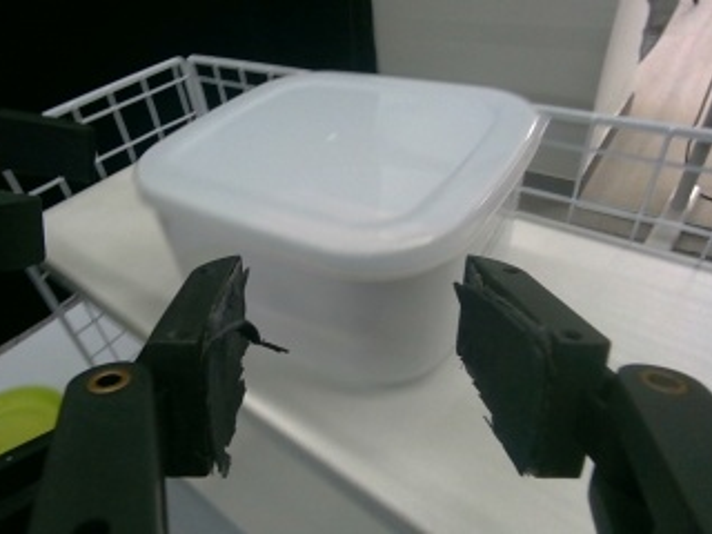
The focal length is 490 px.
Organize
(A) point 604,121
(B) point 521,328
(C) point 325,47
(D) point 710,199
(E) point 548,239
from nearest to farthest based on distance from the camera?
(B) point 521,328
(A) point 604,121
(E) point 548,239
(C) point 325,47
(D) point 710,199

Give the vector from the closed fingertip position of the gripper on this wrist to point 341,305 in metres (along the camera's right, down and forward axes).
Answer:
(-0.003, 0.005, 0.025)

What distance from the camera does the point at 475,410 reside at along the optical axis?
15.6cm

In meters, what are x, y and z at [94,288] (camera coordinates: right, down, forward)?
(-0.123, 0.010, 0.217)

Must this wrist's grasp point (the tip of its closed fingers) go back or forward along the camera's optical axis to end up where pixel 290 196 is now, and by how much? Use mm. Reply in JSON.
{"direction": "forward", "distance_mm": 30}

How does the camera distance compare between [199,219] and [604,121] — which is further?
[604,121]

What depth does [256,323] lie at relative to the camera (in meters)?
0.173

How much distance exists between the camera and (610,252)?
21.0 cm

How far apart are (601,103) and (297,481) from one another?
1.603 m

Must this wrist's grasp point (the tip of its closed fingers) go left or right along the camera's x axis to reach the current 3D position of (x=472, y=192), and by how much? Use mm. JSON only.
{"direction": "right", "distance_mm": 34}

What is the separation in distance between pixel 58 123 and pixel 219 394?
16.6 cm

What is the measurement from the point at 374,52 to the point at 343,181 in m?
1.794

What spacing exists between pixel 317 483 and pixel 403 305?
0.244 metres

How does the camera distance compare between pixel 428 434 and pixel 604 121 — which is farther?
pixel 604 121

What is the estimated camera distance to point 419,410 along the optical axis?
0.516 feet

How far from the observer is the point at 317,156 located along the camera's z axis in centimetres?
16.2

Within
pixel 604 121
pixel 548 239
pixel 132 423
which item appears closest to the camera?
pixel 132 423

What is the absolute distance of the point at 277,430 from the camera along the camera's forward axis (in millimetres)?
156

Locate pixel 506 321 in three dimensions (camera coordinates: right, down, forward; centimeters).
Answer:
(2.4, 0.9, 8.1)

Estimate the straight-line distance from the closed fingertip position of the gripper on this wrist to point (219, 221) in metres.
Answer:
0.052

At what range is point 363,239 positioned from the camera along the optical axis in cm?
12.5

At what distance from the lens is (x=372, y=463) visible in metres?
0.144

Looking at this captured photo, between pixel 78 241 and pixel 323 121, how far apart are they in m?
0.156

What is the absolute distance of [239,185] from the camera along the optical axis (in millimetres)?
151

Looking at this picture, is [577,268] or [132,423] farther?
[577,268]

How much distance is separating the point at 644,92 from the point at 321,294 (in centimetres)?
250.9

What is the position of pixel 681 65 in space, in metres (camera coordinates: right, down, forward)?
(1.493, -0.928, 2.355)
